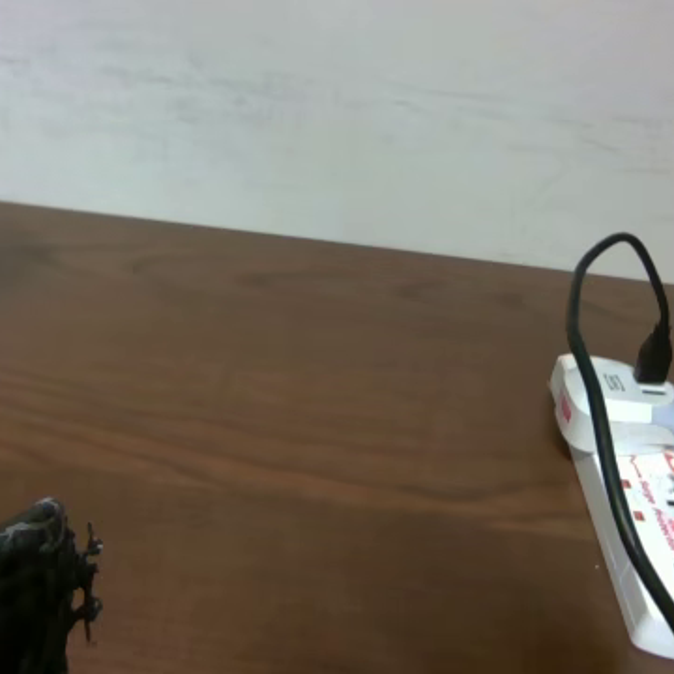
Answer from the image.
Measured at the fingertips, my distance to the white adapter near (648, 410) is 11.2 inches.
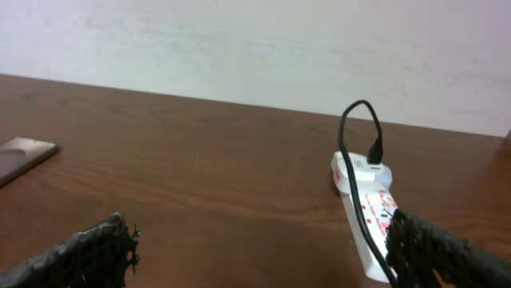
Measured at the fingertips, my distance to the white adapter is 11.0 inches.
